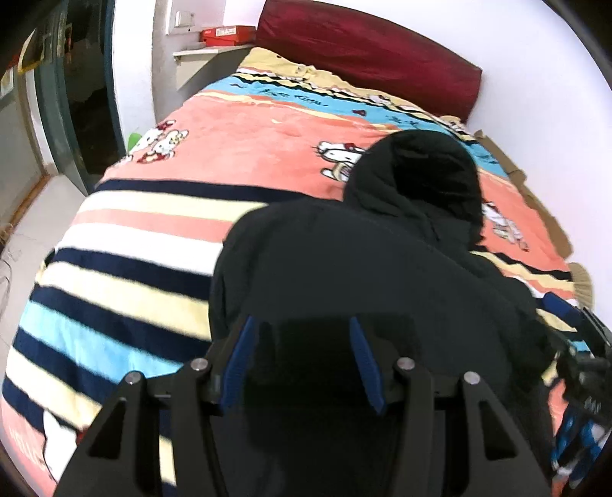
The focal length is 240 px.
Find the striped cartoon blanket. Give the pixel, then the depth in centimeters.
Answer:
(126,267), 23.8 centimeters

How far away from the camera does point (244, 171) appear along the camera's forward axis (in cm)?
38.0

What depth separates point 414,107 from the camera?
1.02 m

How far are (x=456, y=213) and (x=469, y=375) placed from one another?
1.515ft

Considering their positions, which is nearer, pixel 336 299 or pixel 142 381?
pixel 142 381

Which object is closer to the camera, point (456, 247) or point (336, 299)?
point (336, 299)

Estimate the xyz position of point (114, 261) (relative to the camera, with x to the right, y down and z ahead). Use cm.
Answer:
(-25.3, 0.6, 23.9)

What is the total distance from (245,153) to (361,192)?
0.25m

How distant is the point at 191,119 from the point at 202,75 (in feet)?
2.17

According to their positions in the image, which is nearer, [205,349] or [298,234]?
[298,234]

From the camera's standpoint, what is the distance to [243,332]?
99mm

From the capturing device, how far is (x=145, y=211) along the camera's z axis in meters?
0.29

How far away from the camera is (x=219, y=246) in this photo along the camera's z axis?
282 mm

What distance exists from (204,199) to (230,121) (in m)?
0.34

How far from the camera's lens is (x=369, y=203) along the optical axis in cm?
30.7

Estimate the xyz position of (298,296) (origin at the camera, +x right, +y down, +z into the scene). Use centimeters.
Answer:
(-0.3, 2.5, 15.2)

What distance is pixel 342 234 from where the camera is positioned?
18.1cm

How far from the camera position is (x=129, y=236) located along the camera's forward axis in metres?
0.27
